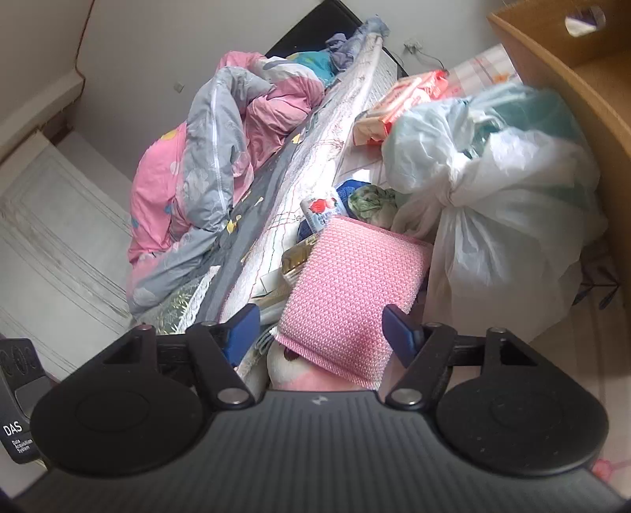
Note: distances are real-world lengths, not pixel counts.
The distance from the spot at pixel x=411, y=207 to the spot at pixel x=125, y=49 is 2.991 metres.
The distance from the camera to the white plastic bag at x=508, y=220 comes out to 0.141 metres.
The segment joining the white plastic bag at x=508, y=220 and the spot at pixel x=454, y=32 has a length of 1.944 metres.
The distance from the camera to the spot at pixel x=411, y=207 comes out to 0.218 metres.
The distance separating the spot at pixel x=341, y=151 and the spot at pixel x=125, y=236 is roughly 2.693 metres.
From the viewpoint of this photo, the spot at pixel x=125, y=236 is 2.441 metres away.
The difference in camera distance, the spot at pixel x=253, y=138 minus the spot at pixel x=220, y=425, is 1.080 metres.
